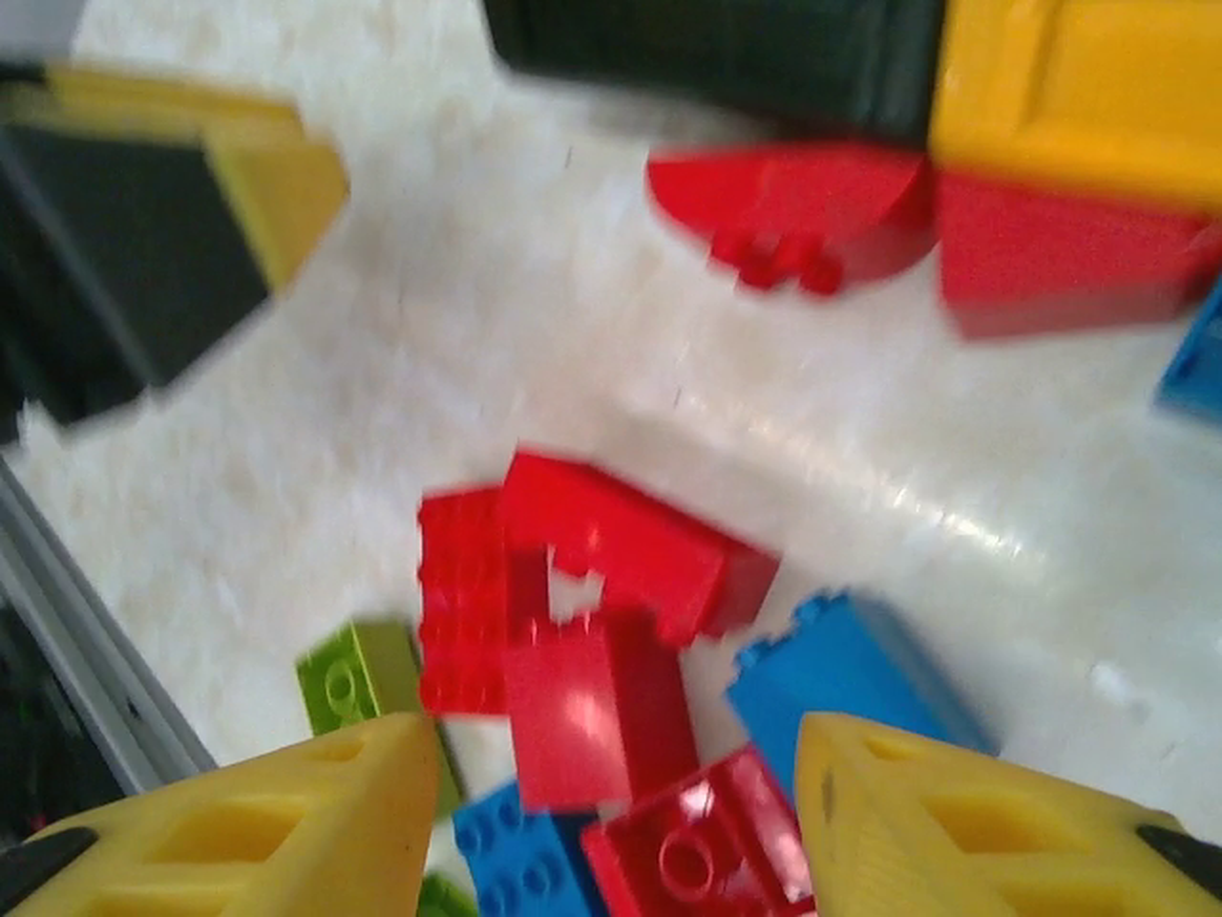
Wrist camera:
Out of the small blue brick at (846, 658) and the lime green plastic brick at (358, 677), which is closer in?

the small blue brick

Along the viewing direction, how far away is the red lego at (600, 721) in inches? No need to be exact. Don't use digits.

seven inches

